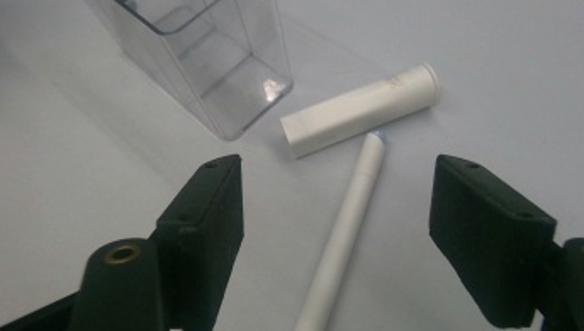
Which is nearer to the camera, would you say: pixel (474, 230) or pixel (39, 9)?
pixel (474, 230)
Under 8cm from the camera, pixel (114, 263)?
yep
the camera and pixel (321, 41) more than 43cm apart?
nope
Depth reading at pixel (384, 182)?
approximately 19.9cm
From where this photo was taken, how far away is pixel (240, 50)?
approximately 18.0cm
